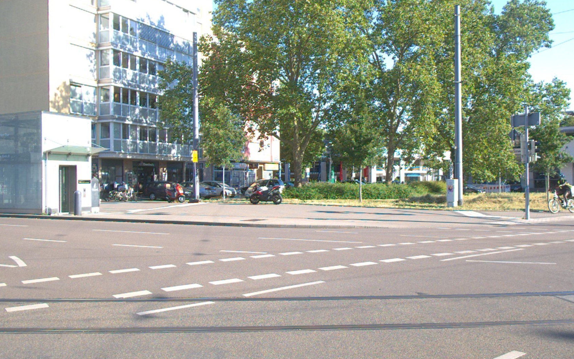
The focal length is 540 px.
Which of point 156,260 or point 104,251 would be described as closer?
point 156,260

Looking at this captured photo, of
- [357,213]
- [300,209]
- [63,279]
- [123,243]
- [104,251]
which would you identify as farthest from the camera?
[300,209]

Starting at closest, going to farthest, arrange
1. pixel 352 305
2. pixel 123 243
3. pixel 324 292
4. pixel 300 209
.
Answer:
pixel 352 305 < pixel 324 292 < pixel 123 243 < pixel 300 209

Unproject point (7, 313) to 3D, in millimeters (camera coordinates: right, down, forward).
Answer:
(-3302, 1515, 6540)

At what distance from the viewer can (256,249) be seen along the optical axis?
1151 cm

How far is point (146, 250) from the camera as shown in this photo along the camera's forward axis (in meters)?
11.6

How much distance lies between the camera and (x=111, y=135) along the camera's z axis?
4285 centimetres

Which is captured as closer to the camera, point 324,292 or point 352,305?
point 352,305

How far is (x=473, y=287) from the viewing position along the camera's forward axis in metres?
7.55

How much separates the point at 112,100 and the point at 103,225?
2615 cm

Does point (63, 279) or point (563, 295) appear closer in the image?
point (563, 295)

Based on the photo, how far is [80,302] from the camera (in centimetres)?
707

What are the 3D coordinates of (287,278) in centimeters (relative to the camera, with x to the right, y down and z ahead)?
(1, 145, 835)

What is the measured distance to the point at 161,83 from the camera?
4053 centimetres

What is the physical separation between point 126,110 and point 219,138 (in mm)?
13217

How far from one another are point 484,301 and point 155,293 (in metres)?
4.34

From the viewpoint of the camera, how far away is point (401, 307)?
6.39 meters

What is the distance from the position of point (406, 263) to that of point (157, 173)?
4248 centimetres

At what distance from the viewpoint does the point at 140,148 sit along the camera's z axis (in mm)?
45746

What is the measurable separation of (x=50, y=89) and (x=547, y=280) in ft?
126

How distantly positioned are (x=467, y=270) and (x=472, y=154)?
1737 inches

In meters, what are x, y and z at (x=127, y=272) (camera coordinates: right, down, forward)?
(-2.64, 1.46, 9.12)

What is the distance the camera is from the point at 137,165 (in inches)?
1862
